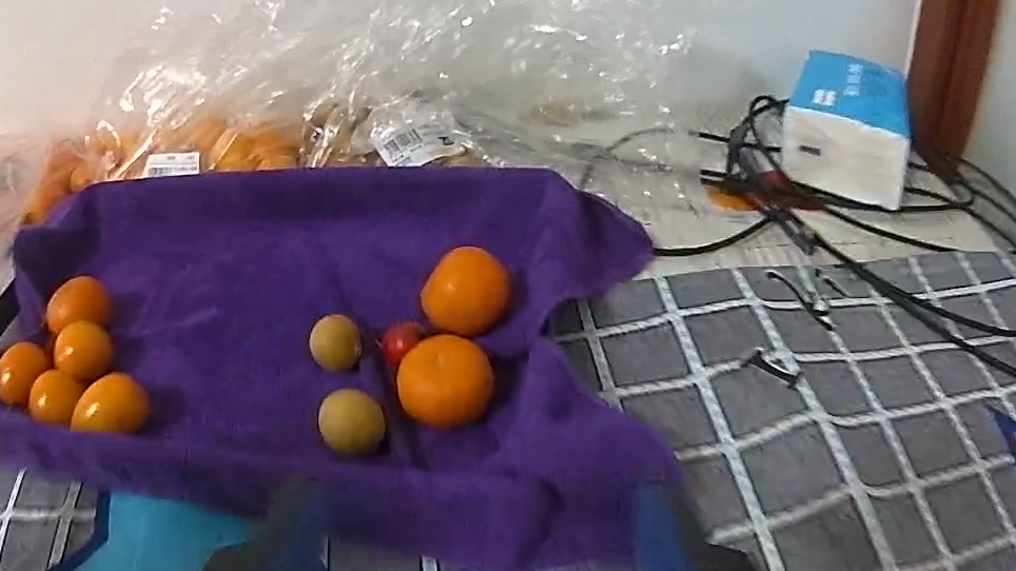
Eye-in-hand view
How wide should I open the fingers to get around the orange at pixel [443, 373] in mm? 40 mm
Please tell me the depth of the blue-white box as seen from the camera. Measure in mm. 359 mm
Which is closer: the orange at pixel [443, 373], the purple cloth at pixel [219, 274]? the orange
